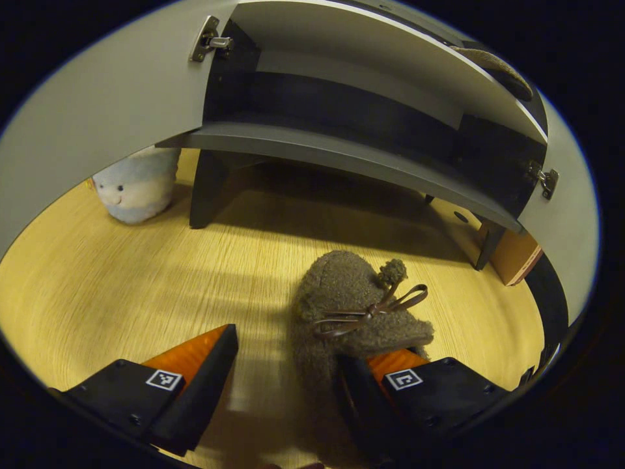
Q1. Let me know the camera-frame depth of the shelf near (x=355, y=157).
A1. 14.7 centimeters.

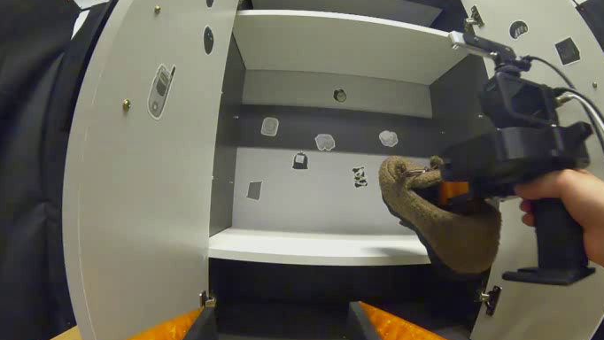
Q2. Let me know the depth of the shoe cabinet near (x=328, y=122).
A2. 68.3 centimeters.

